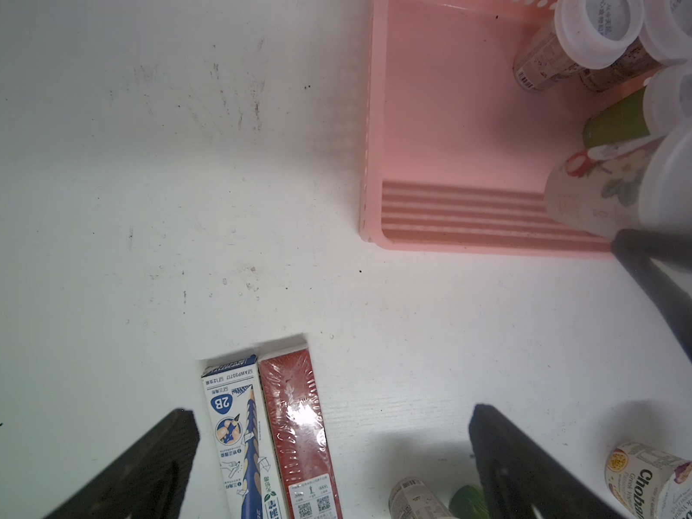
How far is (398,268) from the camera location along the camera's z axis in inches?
11.75

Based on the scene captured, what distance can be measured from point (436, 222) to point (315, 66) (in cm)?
18.8

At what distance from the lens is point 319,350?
28.4 cm

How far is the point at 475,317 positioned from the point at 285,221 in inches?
8.62

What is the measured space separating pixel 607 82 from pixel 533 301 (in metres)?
0.232

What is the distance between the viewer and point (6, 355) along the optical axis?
0.234 m

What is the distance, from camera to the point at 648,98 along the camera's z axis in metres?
0.268

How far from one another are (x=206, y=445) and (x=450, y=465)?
0.246 m

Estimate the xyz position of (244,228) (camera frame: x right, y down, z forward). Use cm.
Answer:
(-9.6, -2.8, 26.9)

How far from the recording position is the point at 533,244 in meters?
0.325

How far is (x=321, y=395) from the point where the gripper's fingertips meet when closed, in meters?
0.205

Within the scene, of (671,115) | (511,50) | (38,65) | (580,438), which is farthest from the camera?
(580,438)

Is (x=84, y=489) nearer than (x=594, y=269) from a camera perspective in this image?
Yes

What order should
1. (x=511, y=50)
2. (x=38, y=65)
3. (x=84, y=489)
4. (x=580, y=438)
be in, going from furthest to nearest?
(x=580, y=438) → (x=511, y=50) → (x=38, y=65) → (x=84, y=489)

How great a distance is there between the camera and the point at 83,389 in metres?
0.246

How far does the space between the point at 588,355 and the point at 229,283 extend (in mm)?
400

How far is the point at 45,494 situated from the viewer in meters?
0.241

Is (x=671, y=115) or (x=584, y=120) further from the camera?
(x=584, y=120)

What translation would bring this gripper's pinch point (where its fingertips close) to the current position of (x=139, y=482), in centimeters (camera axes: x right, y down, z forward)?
(-4.6, 0.0, -2.8)

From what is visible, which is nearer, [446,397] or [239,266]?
[239,266]

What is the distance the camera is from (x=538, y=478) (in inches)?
2.66

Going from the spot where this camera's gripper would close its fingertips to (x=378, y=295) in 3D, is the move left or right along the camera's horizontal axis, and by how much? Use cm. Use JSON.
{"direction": "right", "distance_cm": 3.5}

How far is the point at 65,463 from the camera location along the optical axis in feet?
0.800

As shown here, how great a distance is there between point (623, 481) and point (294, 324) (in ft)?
1.275

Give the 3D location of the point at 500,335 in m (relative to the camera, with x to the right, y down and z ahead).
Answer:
(0.165, 0.076, 0.321)

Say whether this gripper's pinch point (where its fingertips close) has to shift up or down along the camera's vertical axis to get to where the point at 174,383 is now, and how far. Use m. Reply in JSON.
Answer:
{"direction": "down", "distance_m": 0.056}

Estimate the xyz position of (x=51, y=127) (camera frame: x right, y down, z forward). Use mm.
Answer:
(-252, -106, 238)
